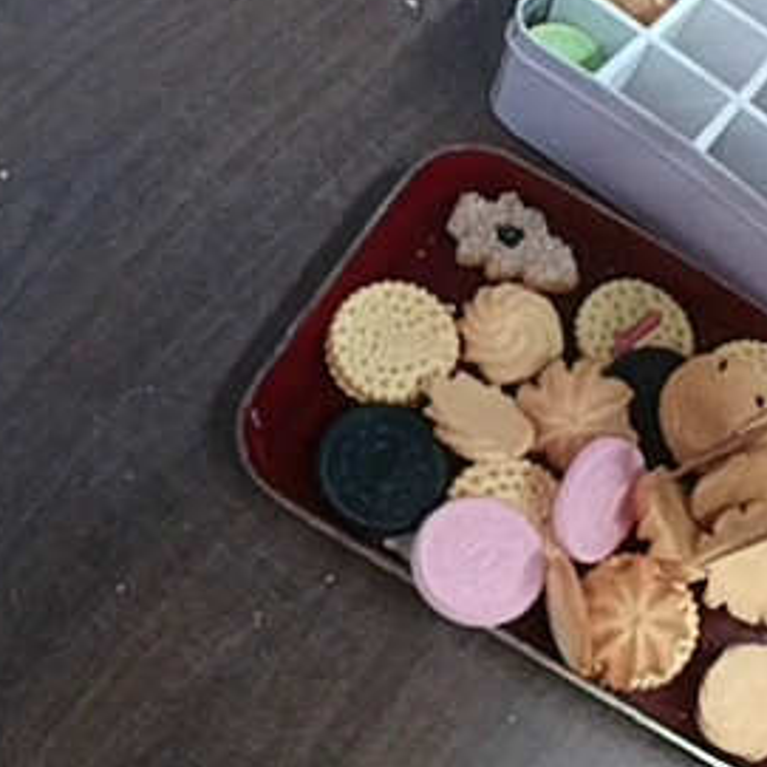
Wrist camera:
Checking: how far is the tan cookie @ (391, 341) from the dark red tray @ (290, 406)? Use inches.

About 1.7 inches, straight-line.

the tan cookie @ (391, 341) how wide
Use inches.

Roughly 1.9 inches.

